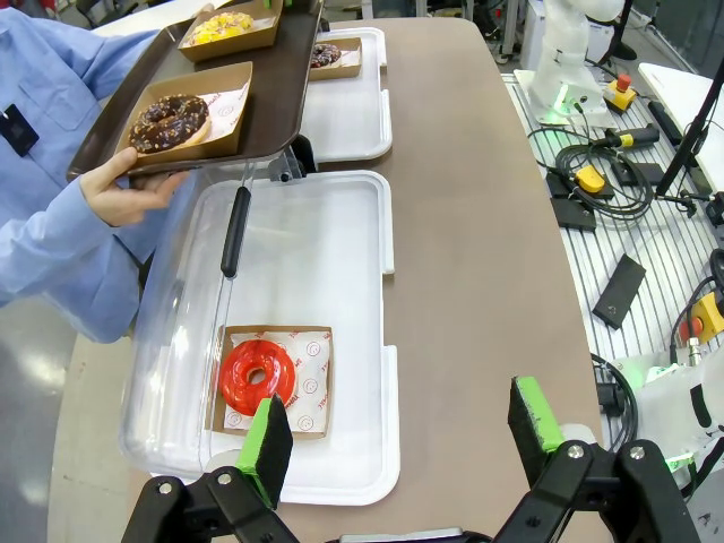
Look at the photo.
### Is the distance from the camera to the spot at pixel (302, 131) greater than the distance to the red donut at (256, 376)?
Yes

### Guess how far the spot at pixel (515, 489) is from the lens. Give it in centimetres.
39.5 centimetres

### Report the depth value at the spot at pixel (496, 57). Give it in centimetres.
222.4 centimetres

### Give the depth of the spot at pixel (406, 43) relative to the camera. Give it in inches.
33.1 inches

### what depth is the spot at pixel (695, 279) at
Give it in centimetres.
64.5 centimetres

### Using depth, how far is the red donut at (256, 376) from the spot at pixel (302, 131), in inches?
17.3 inches

